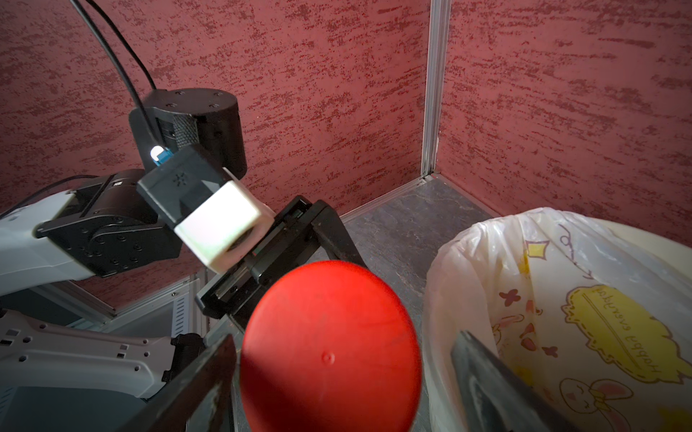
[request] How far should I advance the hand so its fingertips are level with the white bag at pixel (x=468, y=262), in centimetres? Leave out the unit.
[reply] 13.0
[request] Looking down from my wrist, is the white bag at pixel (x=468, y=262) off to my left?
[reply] no
